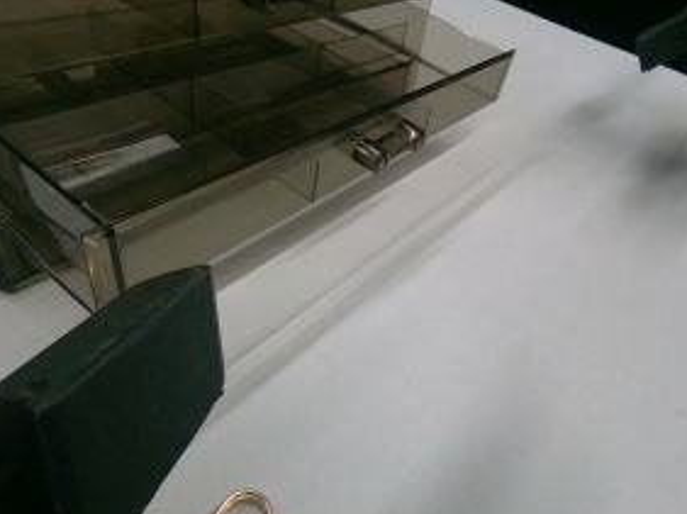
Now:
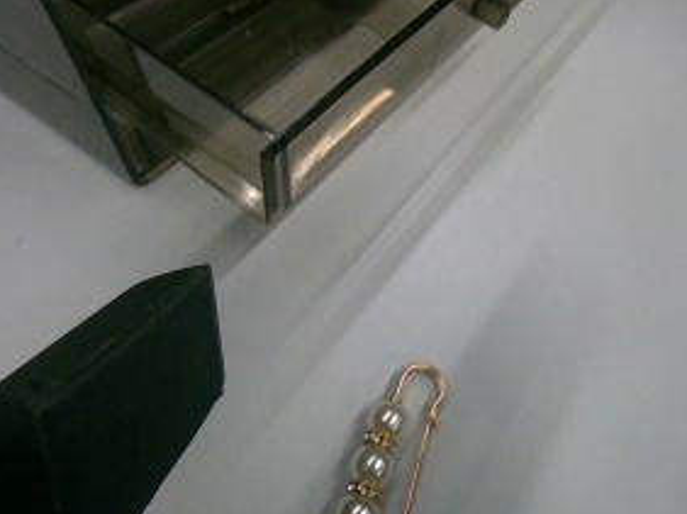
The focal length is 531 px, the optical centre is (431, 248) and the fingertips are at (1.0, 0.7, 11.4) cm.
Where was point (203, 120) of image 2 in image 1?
[62, 220]
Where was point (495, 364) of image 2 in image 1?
[342, 499]
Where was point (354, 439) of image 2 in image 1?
out of view
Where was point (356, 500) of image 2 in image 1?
out of view
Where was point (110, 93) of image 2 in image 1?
out of view
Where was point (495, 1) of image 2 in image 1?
[374, 149]
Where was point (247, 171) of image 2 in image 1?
[83, 262]
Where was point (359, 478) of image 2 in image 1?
out of view
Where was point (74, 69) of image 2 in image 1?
out of view
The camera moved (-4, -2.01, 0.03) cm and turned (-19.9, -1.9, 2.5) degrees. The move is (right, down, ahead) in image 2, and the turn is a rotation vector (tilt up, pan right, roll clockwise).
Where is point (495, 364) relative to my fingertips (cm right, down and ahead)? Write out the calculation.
Match in image 1: (342, 499)
Lens distortion: small
Without the rotation = (342, 499) rotated by (19.9, 1.9, -2.5) degrees = (374, 300)
Disparity in x = 374 - 495 = -121 px
Pixels from centre = 374 - 431 = -57 px
Depth = (focal length * move right - pixels from centre * move ahead) / disparity = (531 * (-4) - (-57) * 0.03) / (-121) = (-2124 - (-1.71)) / (-121) = -2122.29 / (-121) = 17.5 cm
Right of the camera = (x - centre x) * depth / focal length = (495 - 431) * 17.5 / 531 = 2.1 cm
Down from the camera = (y - centre y) * depth / focal length = (364 - 248) * 17.5 / 531 = 3.8 cm
Offset = (right, down, depth) - fingertips = (2.1, 3.8, 17.5) - (1.0, 0.7, 11.4) = (1.1, 3.1, 6.1) cm
Would the fingertips close on that exact spot? no
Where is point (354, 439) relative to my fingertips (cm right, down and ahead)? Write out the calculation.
Match in image 1: out of view, so can't triangulate
Depth by eye ~ 15.5 cm
Right of the camera = (x - centre x) * depth / focal length = (354 - 431) * 15.5 / 531 = -2.2 cm
Down from the camera = (y - centre y) * depth / focal length = (439 - 248) * 15.5 / 531 = 5.6 cm
Offset = (right, down, depth) - fingertips = (-2.2, 5.6, 15.5) - (1.0, 0.7, 11.4) = (-3.2, 4.9, 4.1) cm
Would the fingertips close on that exact spot? no
